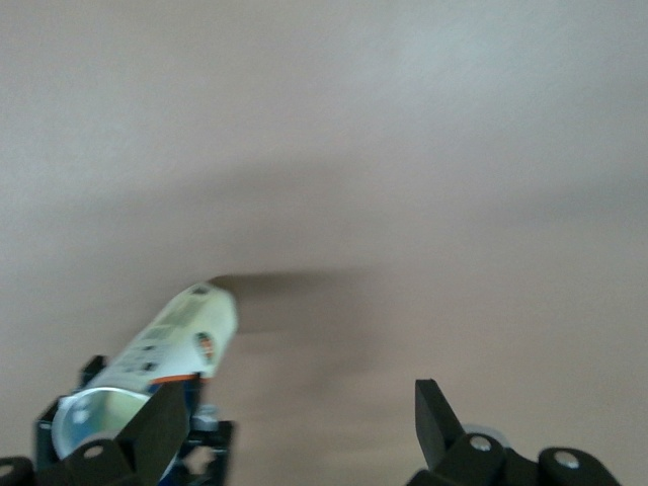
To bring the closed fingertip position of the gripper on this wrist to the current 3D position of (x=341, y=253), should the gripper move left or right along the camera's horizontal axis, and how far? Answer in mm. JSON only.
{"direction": "right", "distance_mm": 28}

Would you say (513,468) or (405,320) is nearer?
(513,468)

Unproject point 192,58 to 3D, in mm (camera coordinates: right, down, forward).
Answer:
(-128, -179, 373)

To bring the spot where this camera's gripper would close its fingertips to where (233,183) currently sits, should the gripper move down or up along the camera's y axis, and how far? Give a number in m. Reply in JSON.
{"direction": "up", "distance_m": 0.123}

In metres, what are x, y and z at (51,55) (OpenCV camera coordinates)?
(-0.267, -0.184, 0.377)

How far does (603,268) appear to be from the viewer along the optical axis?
418 mm

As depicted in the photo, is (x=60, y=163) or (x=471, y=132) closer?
(x=471, y=132)

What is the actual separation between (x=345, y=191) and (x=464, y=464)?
328mm

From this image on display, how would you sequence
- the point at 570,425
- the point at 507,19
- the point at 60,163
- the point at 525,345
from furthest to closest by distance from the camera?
the point at 570,425, the point at 525,345, the point at 60,163, the point at 507,19

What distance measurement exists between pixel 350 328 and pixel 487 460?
14.10 inches

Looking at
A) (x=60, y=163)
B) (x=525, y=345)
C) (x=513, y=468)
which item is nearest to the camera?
(x=513, y=468)

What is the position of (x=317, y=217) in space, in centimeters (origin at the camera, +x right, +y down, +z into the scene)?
(-0.9, -2.9, 41.4)

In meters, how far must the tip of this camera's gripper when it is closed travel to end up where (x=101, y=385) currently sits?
0.17

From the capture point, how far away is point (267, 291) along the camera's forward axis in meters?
0.44

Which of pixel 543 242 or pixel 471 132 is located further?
pixel 543 242

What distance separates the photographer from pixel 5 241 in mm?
436

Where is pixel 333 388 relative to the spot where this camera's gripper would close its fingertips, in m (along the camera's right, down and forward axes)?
(0.020, 0.116, 0.314)

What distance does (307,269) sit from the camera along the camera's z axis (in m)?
0.43

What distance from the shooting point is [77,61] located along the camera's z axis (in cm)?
37.7

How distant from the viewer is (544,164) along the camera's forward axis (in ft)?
1.27

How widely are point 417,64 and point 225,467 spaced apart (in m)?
0.39

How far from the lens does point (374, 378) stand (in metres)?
0.47

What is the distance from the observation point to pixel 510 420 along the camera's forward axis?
0.48 metres

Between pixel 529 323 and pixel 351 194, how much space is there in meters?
0.25

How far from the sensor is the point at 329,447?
50.6 cm

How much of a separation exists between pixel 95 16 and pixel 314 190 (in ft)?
0.86

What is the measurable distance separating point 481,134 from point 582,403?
0.35m
